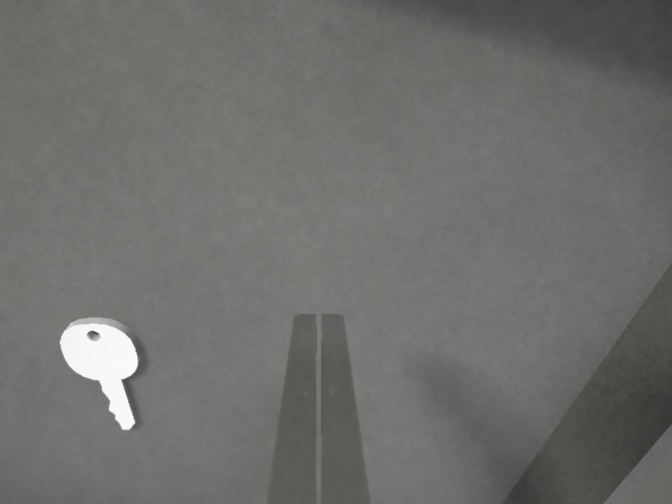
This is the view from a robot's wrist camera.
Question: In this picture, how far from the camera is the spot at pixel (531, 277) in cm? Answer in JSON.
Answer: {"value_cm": 15.5}

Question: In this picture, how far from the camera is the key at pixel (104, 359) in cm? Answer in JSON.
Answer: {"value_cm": 16.7}

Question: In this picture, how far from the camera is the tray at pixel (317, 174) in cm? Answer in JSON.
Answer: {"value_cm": 13.9}

